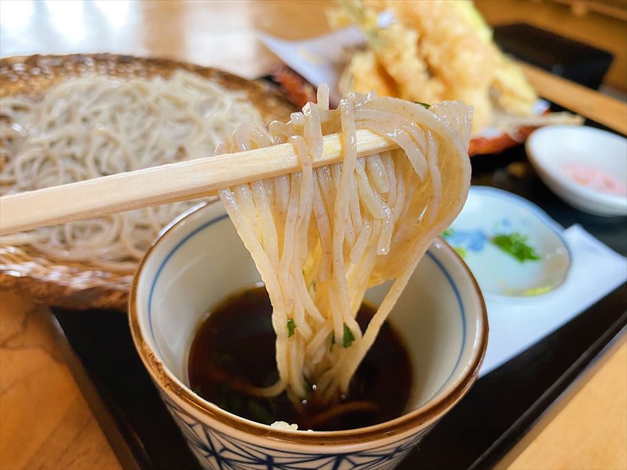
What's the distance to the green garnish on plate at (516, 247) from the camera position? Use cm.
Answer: 26.8cm.
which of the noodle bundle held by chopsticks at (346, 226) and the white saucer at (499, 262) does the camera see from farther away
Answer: The white saucer.
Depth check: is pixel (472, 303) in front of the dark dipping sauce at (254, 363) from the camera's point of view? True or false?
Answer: True.
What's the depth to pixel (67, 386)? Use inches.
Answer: 7.2in.
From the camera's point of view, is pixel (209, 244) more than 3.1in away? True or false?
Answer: True.
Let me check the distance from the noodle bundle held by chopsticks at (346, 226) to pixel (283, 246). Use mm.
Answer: 15mm.
